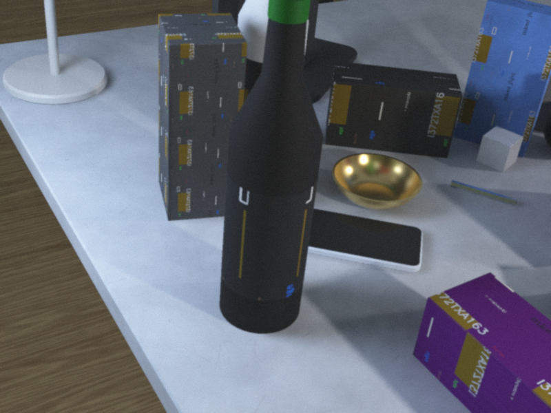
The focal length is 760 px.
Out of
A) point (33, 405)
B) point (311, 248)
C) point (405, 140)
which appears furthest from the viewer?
point (33, 405)

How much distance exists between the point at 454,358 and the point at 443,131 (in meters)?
0.395

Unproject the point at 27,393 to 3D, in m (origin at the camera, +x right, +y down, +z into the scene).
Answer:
(-0.453, 0.341, 1.391)

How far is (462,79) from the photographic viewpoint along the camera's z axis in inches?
46.59

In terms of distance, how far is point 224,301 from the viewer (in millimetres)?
691

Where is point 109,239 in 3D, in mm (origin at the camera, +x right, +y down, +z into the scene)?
(-170, 34, 783)

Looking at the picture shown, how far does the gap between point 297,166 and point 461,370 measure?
21.9 cm

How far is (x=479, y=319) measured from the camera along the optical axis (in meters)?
0.626

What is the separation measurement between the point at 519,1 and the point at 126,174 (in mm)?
516

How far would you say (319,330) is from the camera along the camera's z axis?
699 mm

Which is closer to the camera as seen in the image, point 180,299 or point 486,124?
point 180,299

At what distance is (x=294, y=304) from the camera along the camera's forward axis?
2.259ft

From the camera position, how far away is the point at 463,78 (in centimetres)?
118.6

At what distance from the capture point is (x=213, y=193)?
81.0 cm

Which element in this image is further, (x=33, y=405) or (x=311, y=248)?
(x=33, y=405)

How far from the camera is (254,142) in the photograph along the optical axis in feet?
1.917

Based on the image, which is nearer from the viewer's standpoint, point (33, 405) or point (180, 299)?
point (180, 299)

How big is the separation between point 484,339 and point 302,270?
16.5cm

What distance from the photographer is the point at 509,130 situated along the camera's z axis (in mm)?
986

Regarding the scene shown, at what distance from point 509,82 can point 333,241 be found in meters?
0.341

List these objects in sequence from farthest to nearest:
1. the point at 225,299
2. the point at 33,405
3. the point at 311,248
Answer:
the point at 33,405 > the point at 311,248 > the point at 225,299

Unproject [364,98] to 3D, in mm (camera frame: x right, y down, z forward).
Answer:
(109, -133, 938)

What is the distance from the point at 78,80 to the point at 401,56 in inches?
20.39
